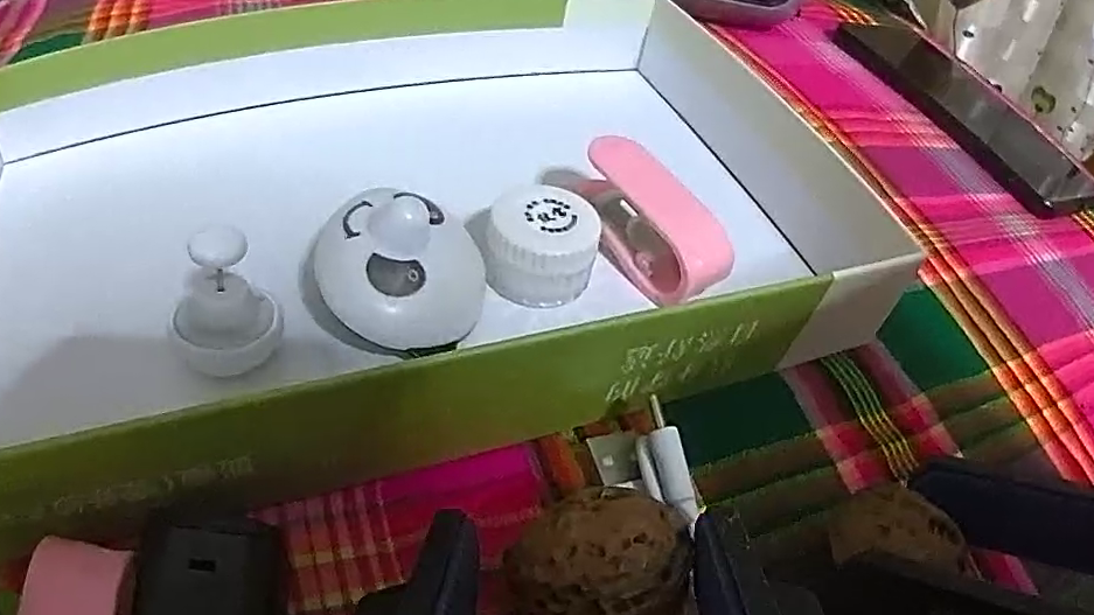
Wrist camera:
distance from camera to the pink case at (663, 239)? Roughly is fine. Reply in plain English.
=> Seen from the camera, the pink case at (663, 239) lies at a depth of 17 cm.
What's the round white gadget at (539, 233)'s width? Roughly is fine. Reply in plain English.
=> From the image, the width of the round white gadget at (539, 233) is estimated at 3 cm.
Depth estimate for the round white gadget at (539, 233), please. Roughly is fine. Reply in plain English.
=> The camera sees the round white gadget at (539, 233) at a depth of 17 cm.
